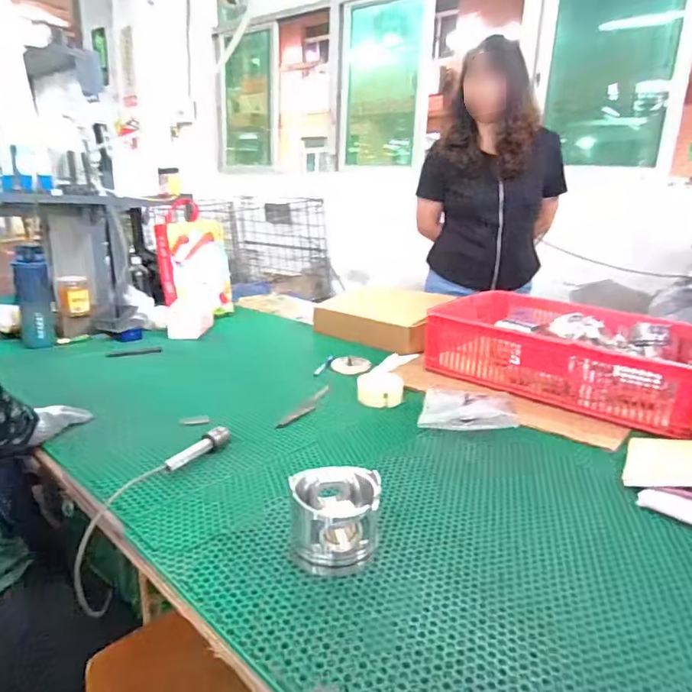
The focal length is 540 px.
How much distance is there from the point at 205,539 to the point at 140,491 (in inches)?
5.50

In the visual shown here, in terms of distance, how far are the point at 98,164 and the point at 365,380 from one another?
1020 millimetres

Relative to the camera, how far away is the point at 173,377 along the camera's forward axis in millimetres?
1328

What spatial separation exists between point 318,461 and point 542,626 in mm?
430

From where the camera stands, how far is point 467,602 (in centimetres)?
61.4

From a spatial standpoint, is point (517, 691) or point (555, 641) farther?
point (555, 641)

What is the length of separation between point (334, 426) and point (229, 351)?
597 mm

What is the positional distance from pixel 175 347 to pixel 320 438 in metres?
0.709

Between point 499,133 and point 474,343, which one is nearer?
point 474,343

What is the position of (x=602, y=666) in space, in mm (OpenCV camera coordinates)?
(256, 320, 536)

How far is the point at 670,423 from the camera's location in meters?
1.023

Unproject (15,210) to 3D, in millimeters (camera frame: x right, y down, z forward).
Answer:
(-882, -362, 1431)

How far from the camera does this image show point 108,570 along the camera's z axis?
0.870 m

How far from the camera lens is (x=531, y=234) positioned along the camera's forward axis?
1.743 m

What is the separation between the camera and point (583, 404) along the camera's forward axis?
1106 millimetres

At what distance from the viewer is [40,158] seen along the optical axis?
4.727ft

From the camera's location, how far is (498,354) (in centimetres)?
122.0

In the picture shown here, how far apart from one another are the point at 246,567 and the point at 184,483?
0.210m

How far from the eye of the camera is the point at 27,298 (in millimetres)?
1389

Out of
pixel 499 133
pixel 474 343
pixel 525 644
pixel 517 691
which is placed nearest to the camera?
pixel 517 691

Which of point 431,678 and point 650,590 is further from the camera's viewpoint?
point 650,590

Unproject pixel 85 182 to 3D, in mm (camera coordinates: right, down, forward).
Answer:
(-730, -456, 1500)

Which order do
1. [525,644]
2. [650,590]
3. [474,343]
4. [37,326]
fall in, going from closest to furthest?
[525,644] → [650,590] → [474,343] → [37,326]
